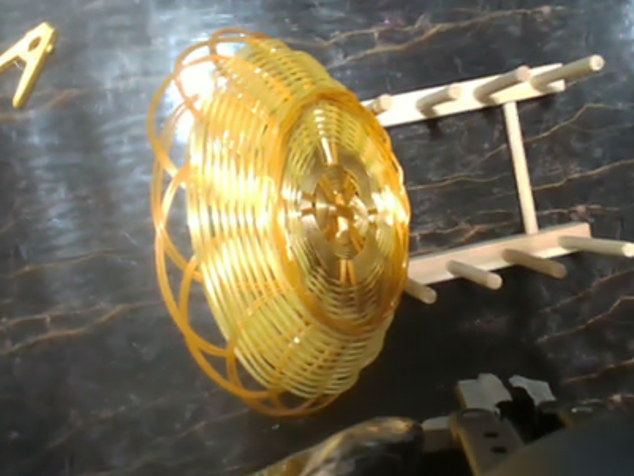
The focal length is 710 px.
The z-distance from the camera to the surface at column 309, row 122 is 0.375m.
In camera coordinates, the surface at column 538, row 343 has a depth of 0.527m.
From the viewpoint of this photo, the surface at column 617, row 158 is 0.524m away.
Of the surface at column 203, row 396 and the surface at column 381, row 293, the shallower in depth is the surface at column 381, row 293.
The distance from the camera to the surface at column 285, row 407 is 0.515m.
